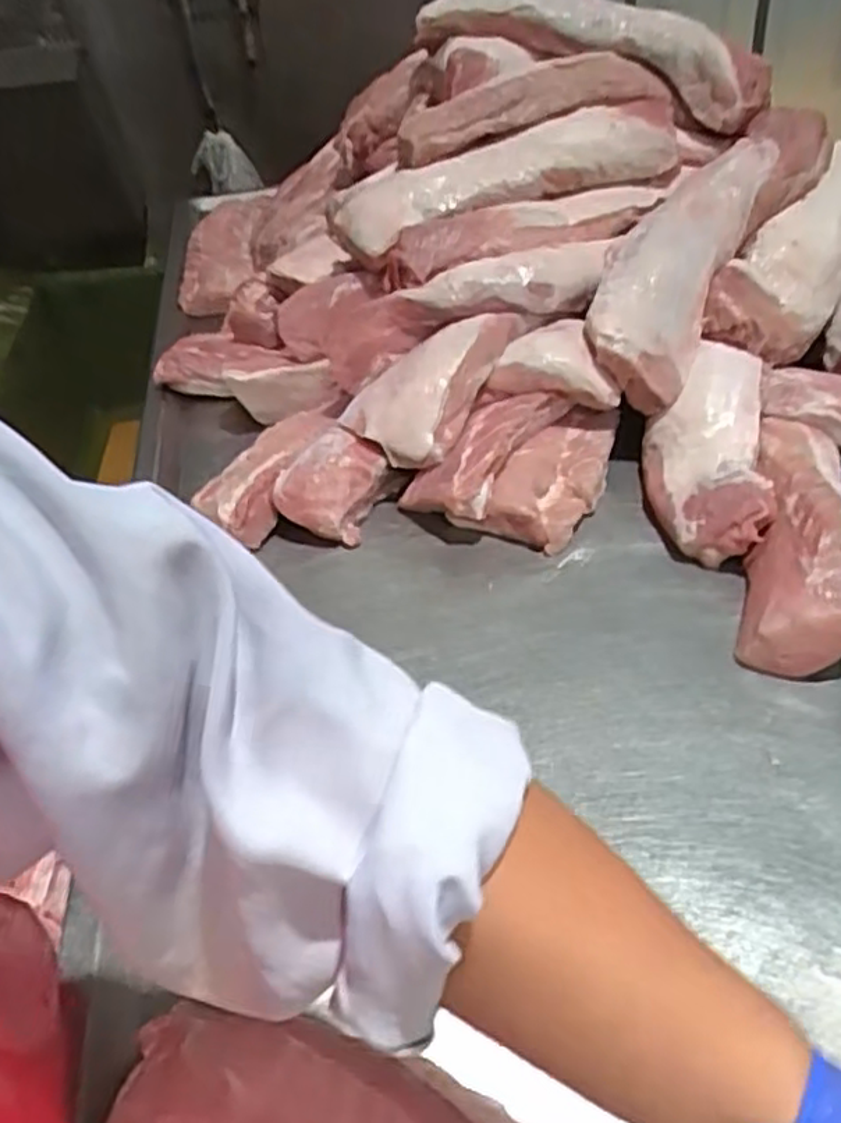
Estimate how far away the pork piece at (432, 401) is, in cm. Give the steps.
Endpoints: (514, 313), (392, 466)
Real span ≈ 22.0 cm
Span in the image = √((514 - 392)² + (466 - 313)²) = 196 px
Focal length ≈ 840 px
Distance from the camera = focal length · real span / span in the image = 840 · 22.0 / 196 = 94.3 cm
